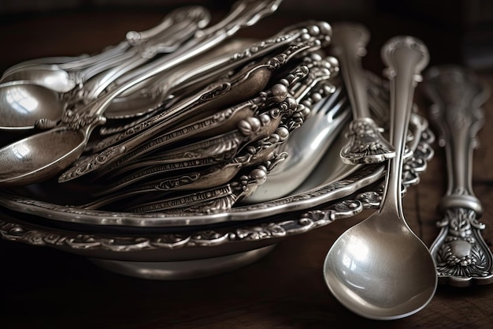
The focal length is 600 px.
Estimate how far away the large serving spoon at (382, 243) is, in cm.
33.5
